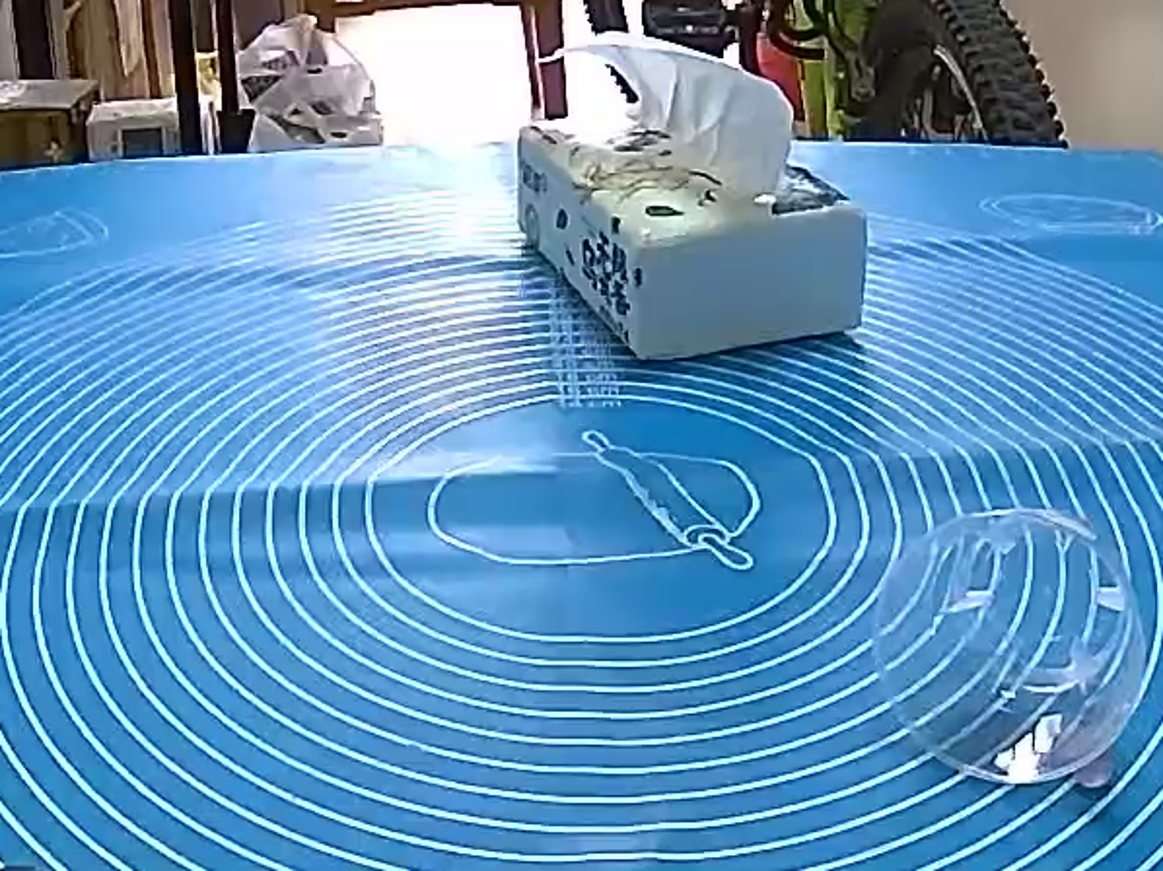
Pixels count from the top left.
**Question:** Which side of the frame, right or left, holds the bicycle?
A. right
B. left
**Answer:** A

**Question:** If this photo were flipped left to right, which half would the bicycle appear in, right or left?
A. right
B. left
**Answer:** B

